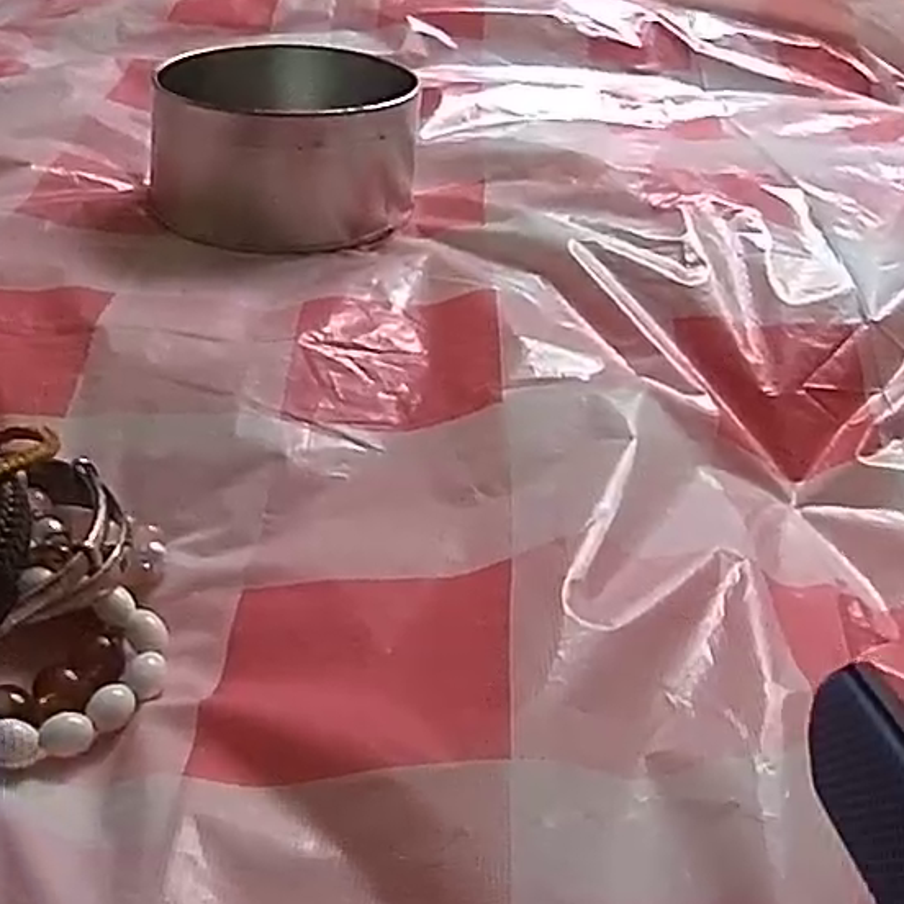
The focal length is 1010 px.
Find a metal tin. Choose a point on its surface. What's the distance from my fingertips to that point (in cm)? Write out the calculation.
Where the fingertips would meet: pixel (409, 683), depth ≈ 12.9 cm
Metal tin: pixel (274, 144), depth ≈ 31.7 cm
Forward = object depth − fingertip depth = 31.7 − 12.9 = 18.8 cm
Right of the fingertips ≈ -4.2 cm
Down from the fingertips ≈ -12.1 cm
Straight-line distance = √(forward² + right² + down²) = √(18.8² + (-4.2)² + (-12.1)²) = 22.7 cm
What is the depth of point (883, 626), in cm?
19.0
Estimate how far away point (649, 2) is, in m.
0.545
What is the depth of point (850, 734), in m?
0.098
